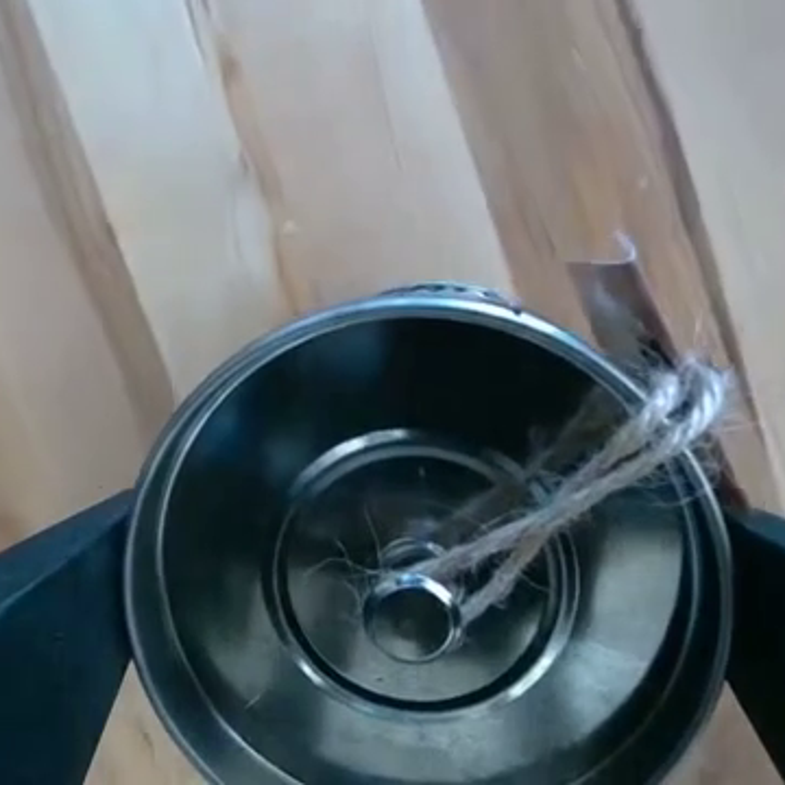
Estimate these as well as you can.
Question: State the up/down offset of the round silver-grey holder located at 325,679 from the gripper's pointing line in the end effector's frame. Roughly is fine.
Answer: Down by 2 centimetres

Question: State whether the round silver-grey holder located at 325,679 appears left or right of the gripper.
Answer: Left

